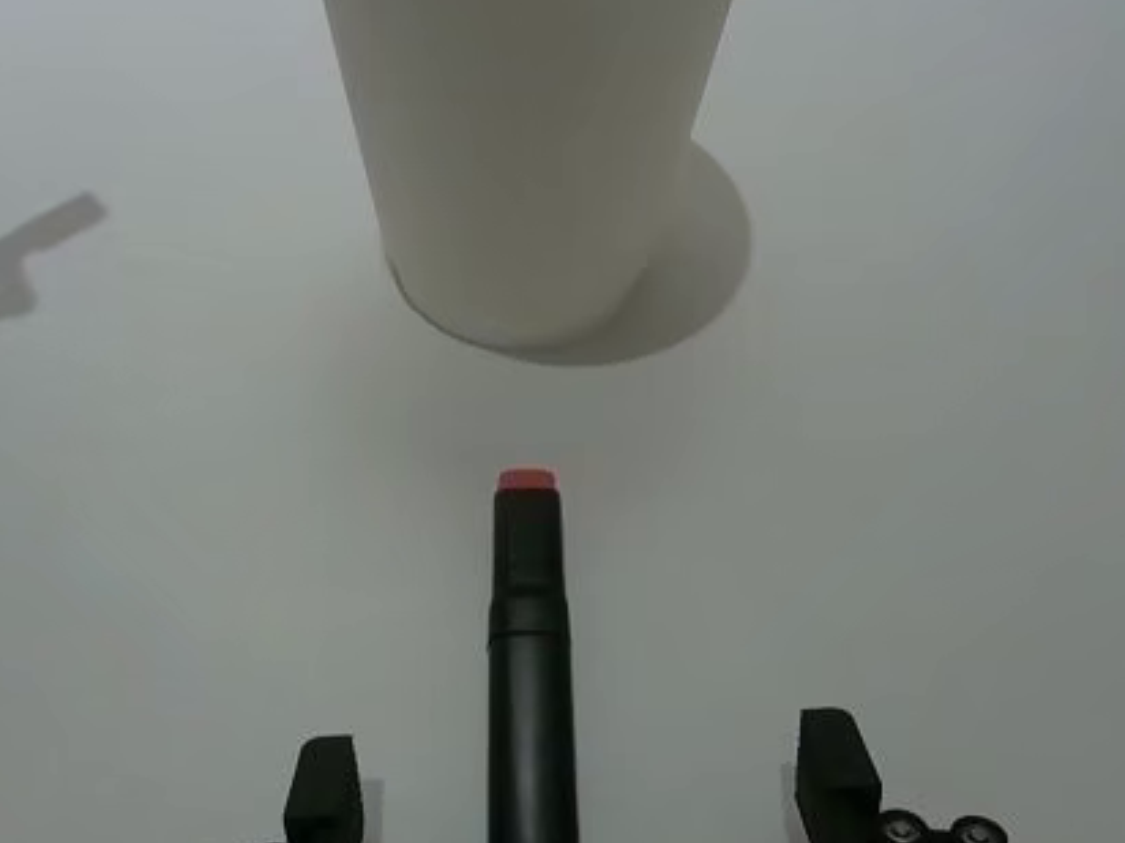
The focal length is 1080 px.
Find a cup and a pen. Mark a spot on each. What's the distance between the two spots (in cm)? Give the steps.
Cup: pixel (525, 47), depth ≈ 17.6 cm
Pen: pixel (533, 795), depth ≈ 18.1 cm
Difference in the image plane ≈ 12.4 cm
Depth difference = 18.1 - 17.6 = 0.5 cm
Straight-line distance = √(difference in the image plane² + depth difference²) = √(12.4² + 0.5²) = 12.4 cm
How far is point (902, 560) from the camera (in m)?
0.230
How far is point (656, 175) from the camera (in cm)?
21.9
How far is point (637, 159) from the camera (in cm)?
20.8
